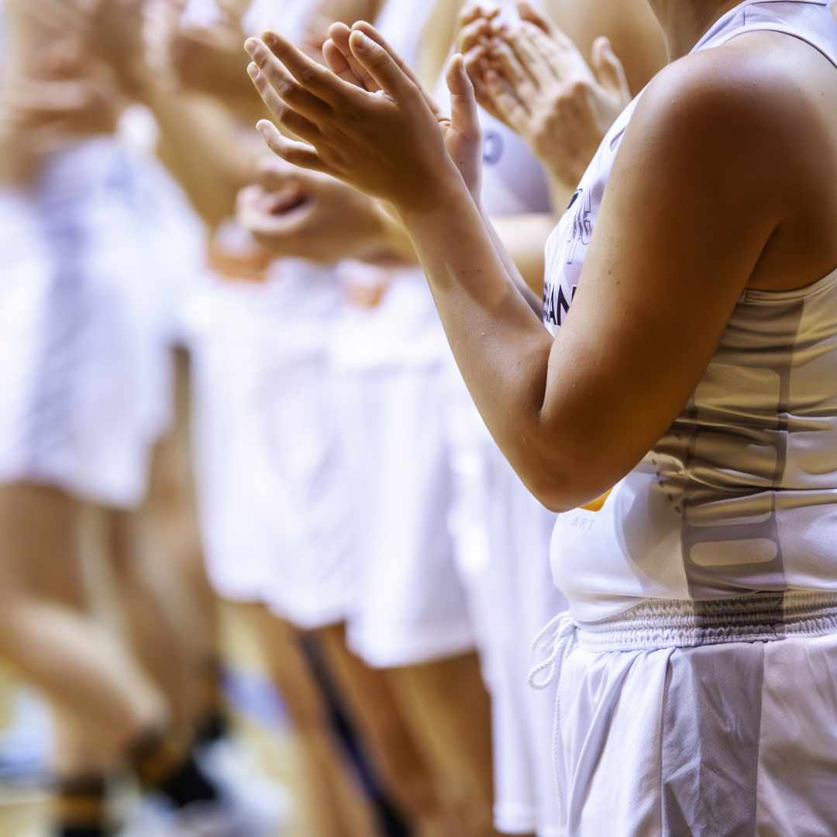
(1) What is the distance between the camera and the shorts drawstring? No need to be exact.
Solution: 1.5 meters
